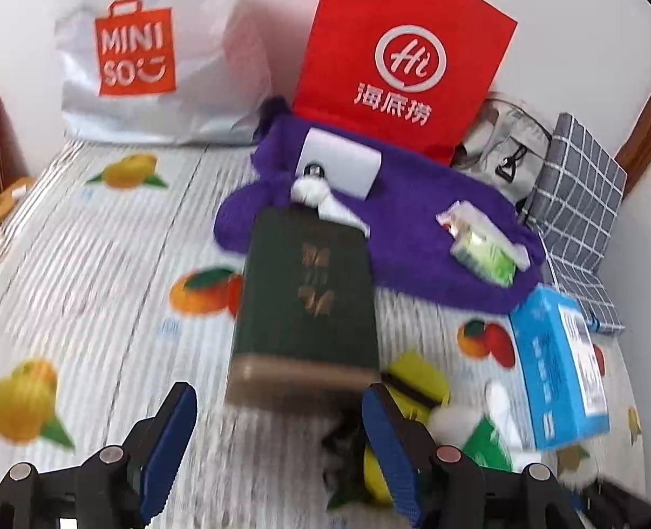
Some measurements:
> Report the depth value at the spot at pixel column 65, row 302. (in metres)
0.188m
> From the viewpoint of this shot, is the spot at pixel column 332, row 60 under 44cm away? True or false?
True
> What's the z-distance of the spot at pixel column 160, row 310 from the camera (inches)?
8.4in
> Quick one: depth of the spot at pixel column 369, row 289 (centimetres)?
20.1cm
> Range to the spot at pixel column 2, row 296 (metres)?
0.167m
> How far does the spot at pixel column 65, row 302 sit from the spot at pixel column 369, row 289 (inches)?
8.6in
